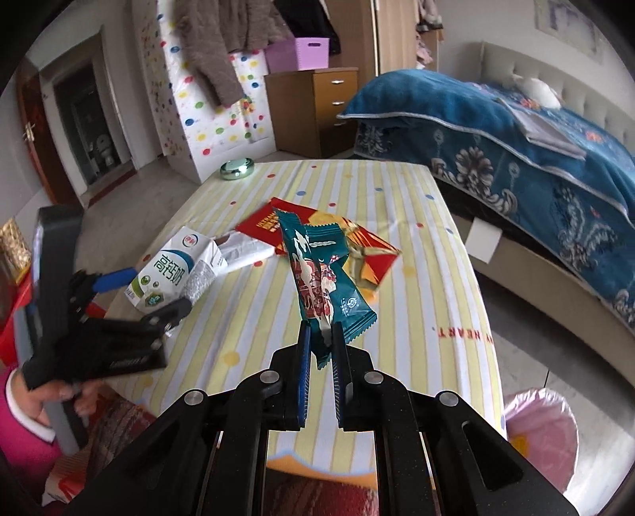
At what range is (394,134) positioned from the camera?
503 millimetres

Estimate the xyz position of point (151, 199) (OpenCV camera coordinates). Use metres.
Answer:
(-1.214, -0.502, 1.392)

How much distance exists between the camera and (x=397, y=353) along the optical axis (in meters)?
0.181

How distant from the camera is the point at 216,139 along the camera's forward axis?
1.226 meters

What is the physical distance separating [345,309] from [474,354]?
14.0 cm

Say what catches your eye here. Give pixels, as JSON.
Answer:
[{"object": "pink-lined bin", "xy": [543, 432]}, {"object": "teal snack wrapper", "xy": [321, 278]}]

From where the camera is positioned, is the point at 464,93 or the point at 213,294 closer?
the point at 213,294

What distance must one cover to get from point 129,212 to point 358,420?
1935 mm

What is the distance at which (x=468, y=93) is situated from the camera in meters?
0.335

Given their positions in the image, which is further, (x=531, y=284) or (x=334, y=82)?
(x=334, y=82)

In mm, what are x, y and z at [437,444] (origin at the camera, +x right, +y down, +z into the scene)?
(34, 50, 51)

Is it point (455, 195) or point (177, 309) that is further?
point (455, 195)

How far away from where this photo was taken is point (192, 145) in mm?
1143

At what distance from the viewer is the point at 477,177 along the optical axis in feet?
1.366

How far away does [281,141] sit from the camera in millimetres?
1496

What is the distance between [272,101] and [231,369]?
1643mm

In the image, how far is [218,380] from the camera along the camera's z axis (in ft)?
0.568

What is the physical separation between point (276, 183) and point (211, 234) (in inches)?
5.73
